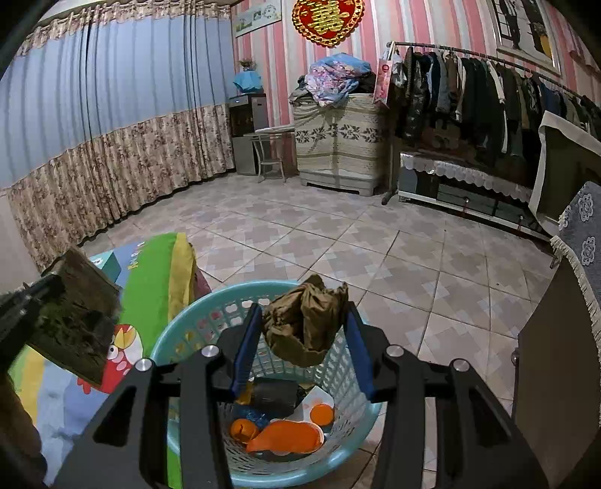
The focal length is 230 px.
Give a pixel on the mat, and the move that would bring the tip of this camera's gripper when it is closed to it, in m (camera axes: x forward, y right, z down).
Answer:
(150, 278), offset (0.217, -0.268, 0.020)

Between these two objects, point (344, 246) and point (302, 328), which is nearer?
point (302, 328)

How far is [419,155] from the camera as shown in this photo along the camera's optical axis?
5.011ft

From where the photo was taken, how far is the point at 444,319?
0.775 m

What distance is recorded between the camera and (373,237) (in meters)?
1.322

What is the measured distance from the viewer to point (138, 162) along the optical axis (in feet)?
6.236

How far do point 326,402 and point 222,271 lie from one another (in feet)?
3.086

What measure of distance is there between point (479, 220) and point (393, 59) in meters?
1.390

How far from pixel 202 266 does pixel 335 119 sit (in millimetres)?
1467

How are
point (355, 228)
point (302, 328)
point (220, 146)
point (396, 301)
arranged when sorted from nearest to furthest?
point (302, 328) → point (396, 301) → point (355, 228) → point (220, 146)

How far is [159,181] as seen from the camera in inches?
85.87

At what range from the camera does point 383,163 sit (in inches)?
71.49

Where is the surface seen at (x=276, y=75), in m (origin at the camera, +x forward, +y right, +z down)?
(2.150, -0.292, -2.001)

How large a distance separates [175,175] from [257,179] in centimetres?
98.7

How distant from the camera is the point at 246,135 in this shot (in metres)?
2.221

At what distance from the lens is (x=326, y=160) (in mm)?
1886

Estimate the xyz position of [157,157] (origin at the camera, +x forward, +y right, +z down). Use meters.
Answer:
(2.065, -1.590, -0.993)

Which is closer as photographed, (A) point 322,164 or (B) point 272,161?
(A) point 322,164
